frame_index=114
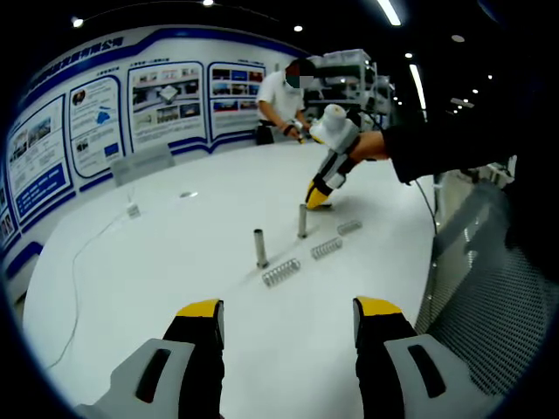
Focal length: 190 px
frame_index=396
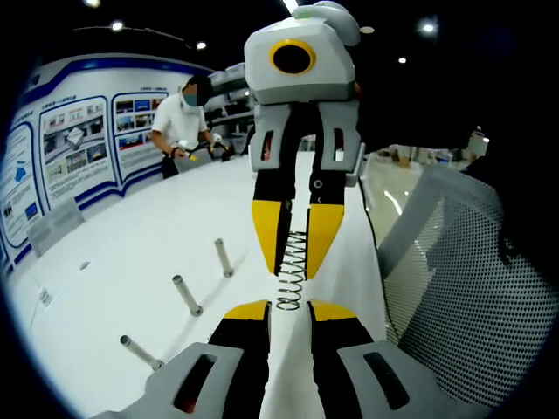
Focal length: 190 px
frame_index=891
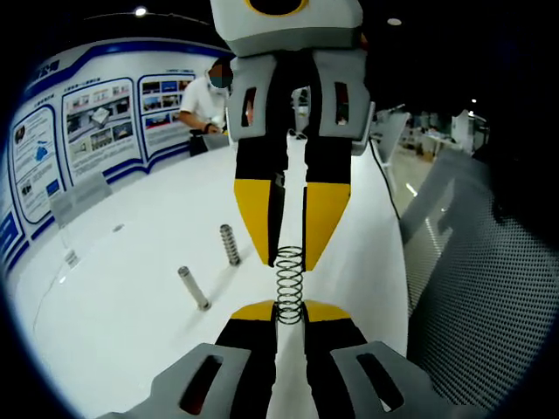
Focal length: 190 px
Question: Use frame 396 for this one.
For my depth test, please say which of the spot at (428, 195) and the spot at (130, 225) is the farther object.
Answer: the spot at (130, 225)

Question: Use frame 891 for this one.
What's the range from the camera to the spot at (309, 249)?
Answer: 8.8 cm

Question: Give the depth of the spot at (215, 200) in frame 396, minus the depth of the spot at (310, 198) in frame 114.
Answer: 19.1 cm

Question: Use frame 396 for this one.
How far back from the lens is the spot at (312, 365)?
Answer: 12.7 cm

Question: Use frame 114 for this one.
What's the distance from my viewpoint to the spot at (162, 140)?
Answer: 162.8 cm

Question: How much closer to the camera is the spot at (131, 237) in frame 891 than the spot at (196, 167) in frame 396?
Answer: 106.0 cm

